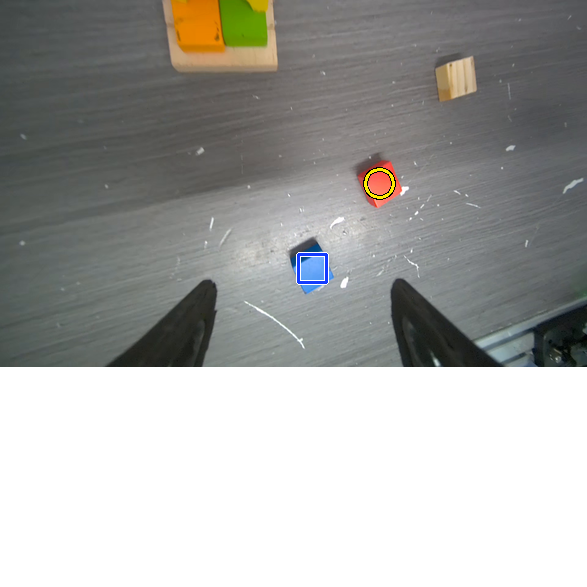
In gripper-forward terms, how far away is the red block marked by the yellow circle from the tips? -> Close to 9.9 centimeters.
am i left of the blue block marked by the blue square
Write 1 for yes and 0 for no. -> 1
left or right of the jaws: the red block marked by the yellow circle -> Pretty sure it's right.
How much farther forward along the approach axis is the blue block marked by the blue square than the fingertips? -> Estimated 6.5 centimeters.
